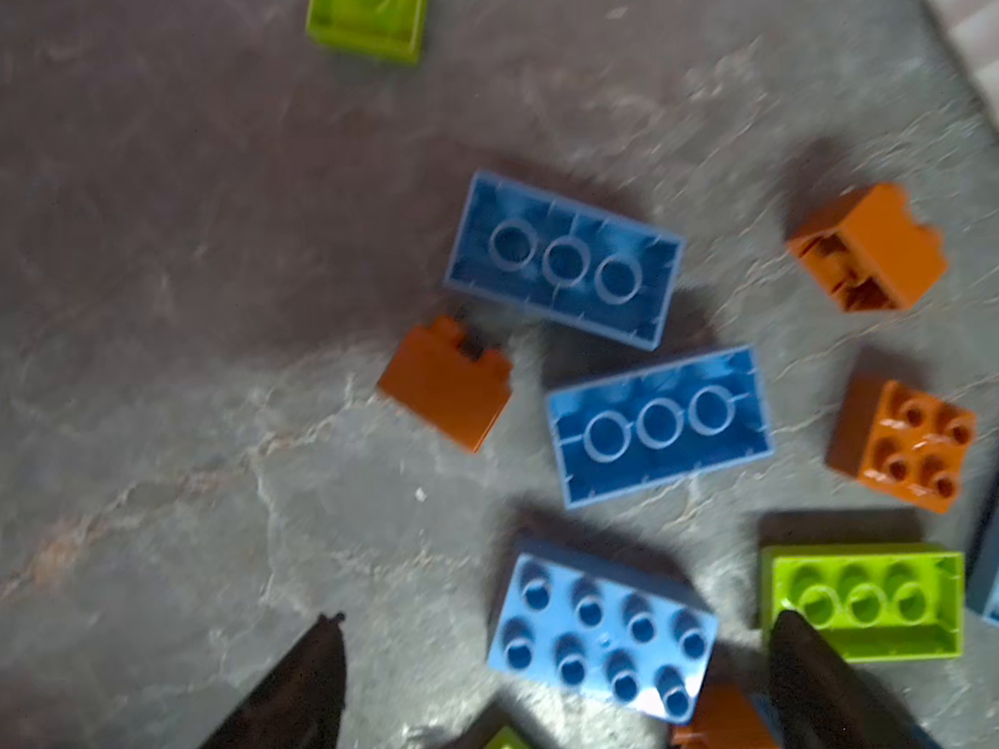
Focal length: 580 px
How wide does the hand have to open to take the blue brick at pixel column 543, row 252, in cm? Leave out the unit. 3.2
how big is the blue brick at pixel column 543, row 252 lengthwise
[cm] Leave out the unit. 6.4
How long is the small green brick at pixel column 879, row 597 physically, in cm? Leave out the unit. 6.8
